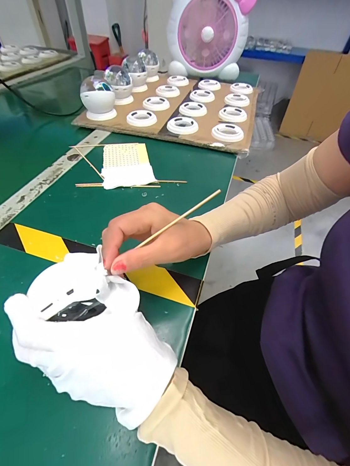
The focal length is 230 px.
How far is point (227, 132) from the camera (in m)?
0.521
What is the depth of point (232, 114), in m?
0.595
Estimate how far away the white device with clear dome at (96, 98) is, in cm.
55.8
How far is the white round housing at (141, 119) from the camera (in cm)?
56.0
